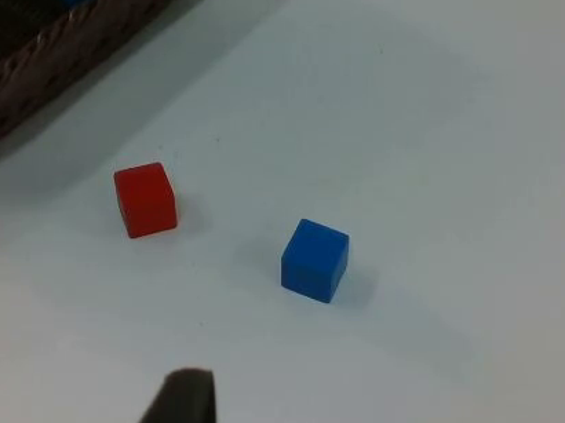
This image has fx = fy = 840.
**Question:** Check whether the red block measures more than 40 millimeters from side to side. Answer yes or no.
**Answer:** no

